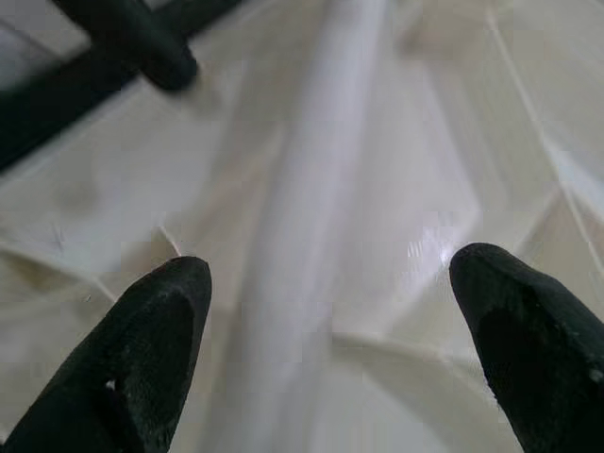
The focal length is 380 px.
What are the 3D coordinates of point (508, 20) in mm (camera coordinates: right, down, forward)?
(121, -119, 224)

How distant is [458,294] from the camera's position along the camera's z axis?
0.098m

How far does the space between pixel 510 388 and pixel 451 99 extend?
18.7cm

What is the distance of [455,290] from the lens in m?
0.100

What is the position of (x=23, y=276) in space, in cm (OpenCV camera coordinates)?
(-11.6, 2.2, 15.9)

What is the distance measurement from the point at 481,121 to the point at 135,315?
8.49 inches

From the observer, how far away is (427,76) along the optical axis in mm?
223

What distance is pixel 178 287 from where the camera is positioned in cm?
8.0

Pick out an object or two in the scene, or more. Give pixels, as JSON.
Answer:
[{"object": "leg", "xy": [311, 237]}]

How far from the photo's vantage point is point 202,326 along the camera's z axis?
0.095 metres

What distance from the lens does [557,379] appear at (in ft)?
0.203

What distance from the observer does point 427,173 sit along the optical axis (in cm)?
21.4

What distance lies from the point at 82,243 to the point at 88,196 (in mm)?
22

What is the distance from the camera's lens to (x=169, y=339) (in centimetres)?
7.5

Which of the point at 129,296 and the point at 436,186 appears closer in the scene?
the point at 129,296

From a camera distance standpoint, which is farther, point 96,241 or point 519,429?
point 96,241

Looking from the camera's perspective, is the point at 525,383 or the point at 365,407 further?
the point at 365,407
